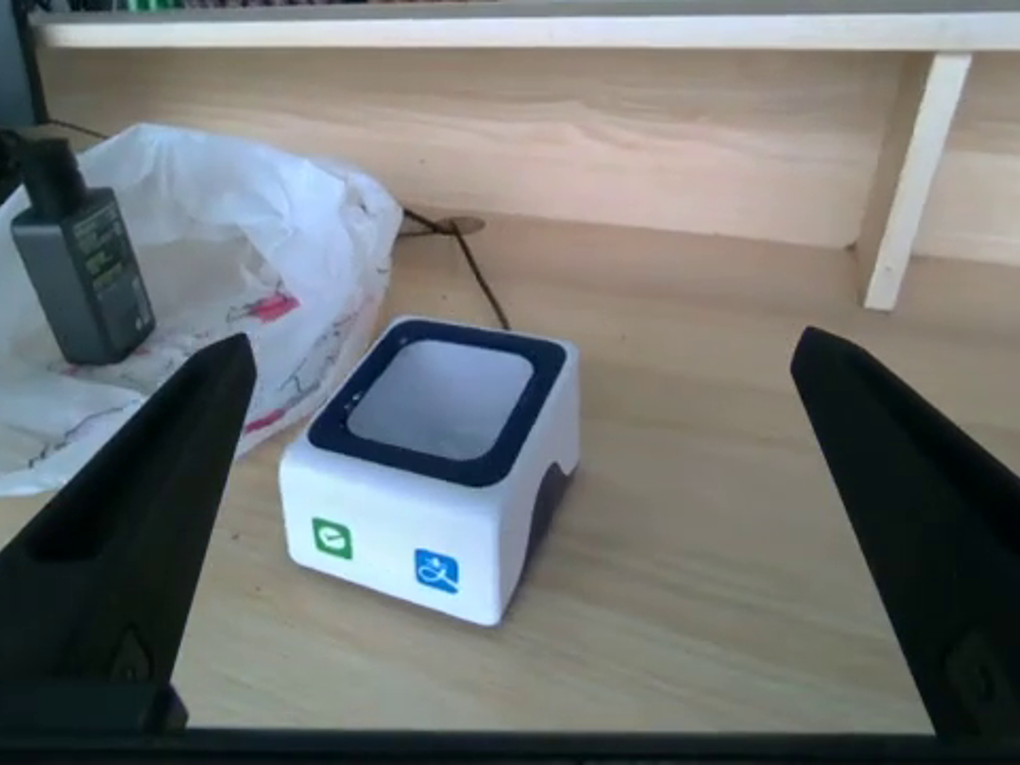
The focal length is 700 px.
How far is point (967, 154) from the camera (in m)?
0.505
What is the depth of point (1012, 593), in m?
0.076
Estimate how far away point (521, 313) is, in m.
0.504
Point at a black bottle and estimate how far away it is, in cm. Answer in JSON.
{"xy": [71, 241], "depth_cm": 42.6}
